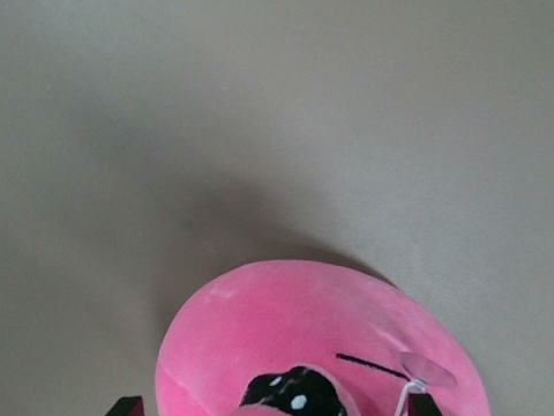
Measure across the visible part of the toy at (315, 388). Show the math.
True size ≈ 20.5 cm
Edges: (156, 388), (483, 388)
Apparent size = 483 − 156 = 327 px
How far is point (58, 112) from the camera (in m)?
0.293
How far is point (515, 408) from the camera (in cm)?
30.9
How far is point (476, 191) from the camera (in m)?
0.296
